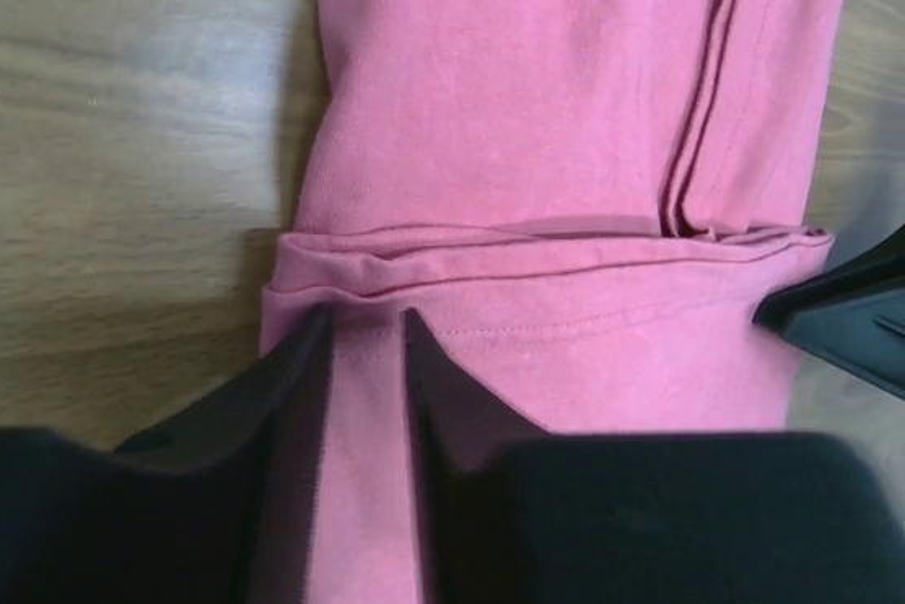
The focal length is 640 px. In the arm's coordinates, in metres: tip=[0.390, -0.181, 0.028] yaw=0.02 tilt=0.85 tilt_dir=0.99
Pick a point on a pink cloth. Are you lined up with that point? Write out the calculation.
Pink cloth: at (577, 35)
Going straight down, the gripper lands at: (351, 317)
Error right in the picture ≈ 0.072 m
Error up in the picture ≈ 0.070 m
Picture right, in the arm's axes = (cos(yaw), sin(yaw)) = (cos(0.02), sin(0.02)) = (1.000, 0.020)
Picture up, in the arm's axes = (-sin(yaw), cos(yaw)) = (-0.020, 1.000)
Move = error right · picture right + error up · picture up = 0.072 · (1.000, 0.020) + 0.070 · (-0.020, 1.000) = (0.071, 0.071) m
Goal = tip + move = (0.390, -0.181) + (0.071, 0.071) = (0.461, -0.110) m
Distance to move = √(0.071² + 0.071²) = 0.100 m
Lined up (within 0.02 m)? 0.100 ≥ 0.02, so no
